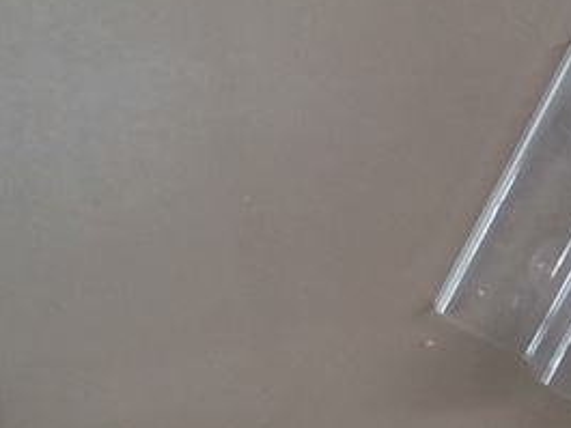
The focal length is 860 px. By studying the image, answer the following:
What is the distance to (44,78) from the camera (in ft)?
2.099

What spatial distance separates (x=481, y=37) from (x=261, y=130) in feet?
0.554

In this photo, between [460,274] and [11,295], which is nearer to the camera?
[460,274]

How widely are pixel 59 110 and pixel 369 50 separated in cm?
22.3

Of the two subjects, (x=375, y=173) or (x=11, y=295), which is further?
(x=11, y=295)

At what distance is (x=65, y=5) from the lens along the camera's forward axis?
2.074 ft

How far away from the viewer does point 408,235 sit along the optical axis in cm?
61.2

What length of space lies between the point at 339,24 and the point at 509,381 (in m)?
0.286

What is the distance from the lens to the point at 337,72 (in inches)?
23.95

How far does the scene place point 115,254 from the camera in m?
0.644

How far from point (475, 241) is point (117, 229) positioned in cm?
25.7

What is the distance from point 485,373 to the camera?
0.612 metres

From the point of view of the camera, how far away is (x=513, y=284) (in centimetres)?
60.1

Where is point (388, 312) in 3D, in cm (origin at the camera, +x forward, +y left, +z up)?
(61.9, -7.5, -7.2)

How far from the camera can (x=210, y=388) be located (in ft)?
2.112

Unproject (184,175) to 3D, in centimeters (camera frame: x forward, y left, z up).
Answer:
(63.1, 7.1, 2.7)

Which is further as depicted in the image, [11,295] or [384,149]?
[11,295]

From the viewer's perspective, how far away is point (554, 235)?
59.3 cm

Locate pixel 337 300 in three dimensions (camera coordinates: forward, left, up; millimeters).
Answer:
(624, -38, -63)

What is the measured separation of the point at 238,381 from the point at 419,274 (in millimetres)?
156

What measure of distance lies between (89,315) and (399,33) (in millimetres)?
303
